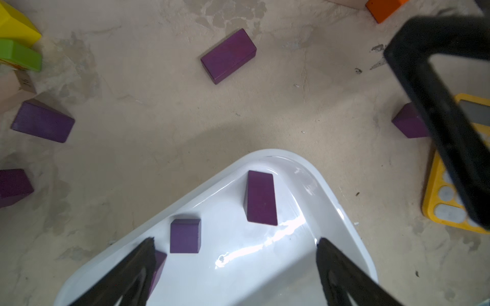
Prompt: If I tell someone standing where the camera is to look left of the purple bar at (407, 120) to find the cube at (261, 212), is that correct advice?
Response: yes

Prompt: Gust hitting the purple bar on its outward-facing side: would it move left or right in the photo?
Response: left

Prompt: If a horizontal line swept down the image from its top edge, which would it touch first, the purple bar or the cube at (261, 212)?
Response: the purple bar

